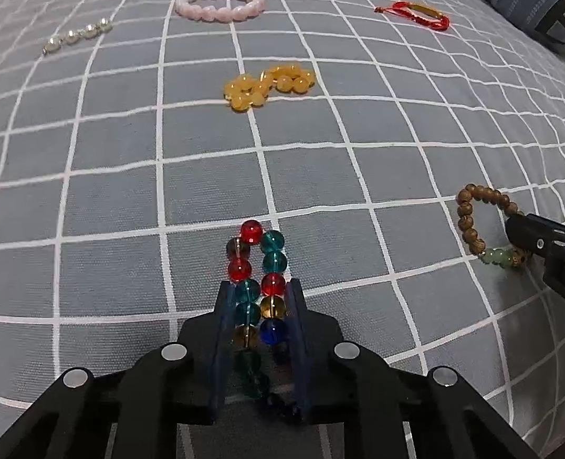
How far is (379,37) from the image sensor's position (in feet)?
0.75

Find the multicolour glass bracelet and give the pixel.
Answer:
(259, 270)

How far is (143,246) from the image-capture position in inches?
4.99

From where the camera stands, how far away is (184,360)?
0.234 ft

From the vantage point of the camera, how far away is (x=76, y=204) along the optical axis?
0.422 feet

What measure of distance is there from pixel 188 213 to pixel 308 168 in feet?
0.20

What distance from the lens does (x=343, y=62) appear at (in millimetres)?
201

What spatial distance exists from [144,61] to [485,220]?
233mm

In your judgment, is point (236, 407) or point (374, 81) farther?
point (374, 81)

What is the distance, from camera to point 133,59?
0.565 feet

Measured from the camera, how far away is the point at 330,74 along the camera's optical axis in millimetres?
192

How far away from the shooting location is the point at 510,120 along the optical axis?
216mm

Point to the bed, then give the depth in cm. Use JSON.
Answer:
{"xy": [104, 196], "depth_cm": 13.3}

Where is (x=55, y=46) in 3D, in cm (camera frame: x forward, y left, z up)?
(17.0, 16.9, 13.8)

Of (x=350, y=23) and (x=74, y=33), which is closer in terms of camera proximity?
(x=74, y=33)

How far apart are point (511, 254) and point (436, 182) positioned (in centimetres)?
6.3

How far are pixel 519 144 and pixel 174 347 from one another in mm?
275

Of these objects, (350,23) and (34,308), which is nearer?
(34,308)

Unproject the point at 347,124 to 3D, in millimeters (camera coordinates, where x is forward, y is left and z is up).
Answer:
(175, -38, 60)
